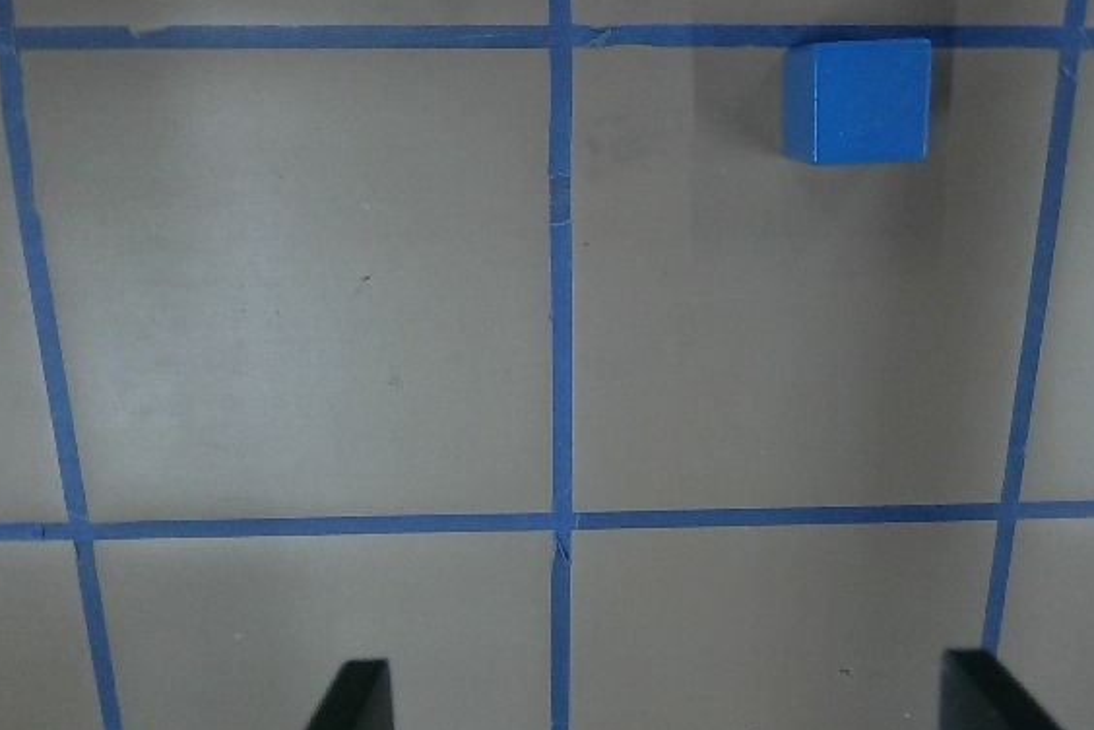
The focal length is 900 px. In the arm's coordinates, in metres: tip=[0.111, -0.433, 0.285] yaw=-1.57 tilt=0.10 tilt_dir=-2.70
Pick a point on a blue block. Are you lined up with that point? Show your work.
Blue block: at (854, 96)
Where the gripper would land: (592, 347)
Offset right in the picture ≈ 0.108 m
Offset up in the picture ≈ 0.114 m
Picture right, in the arm's axes = (cos(yaw), sin(yaw)) = (cos(-1.57), sin(-1.57)) = (0.001, -1.000)
Picture up, in the arm's axes = (-sin(yaw), cos(yaw)) = (1.000, 0.001)
Move = offset right × picture right + offset up × picture up = 0.108 × (0.001, -1.000) + 0.114 × (1.000, 0.001) = (0.114, -0.108) m
Goal = tip + move = (0.111, -0.433) + (0.114, -0.108) = (0.225, -0.541) m
Distance to move = √(0.114² + (-0.108)²) = 0.157 m
Lined up (within 0.02 m)? 0.157 ≥ 0.02, so no
